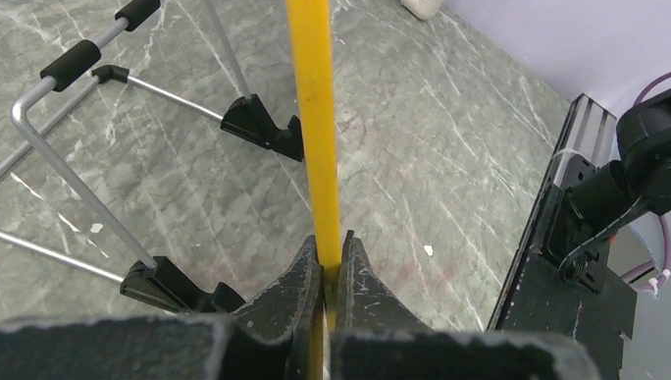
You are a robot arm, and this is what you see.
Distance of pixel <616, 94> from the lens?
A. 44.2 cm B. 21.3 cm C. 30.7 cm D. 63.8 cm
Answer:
D.
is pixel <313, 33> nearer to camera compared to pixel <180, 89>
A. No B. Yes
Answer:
B.
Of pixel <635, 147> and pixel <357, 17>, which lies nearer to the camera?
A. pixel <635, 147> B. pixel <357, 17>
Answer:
A.
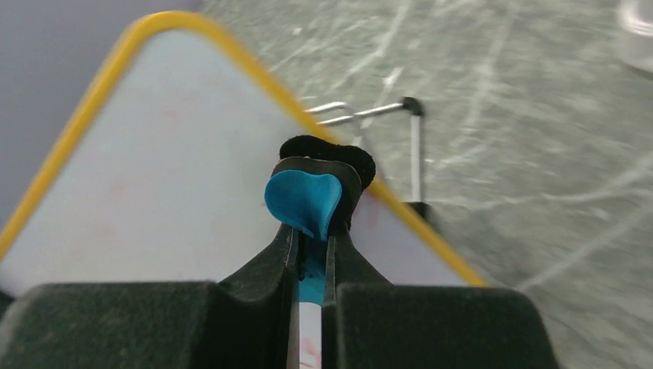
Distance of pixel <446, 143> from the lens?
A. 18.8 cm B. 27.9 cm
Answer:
B.
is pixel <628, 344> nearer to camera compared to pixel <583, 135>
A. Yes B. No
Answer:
A.
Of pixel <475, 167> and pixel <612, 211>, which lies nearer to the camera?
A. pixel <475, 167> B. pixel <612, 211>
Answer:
B.
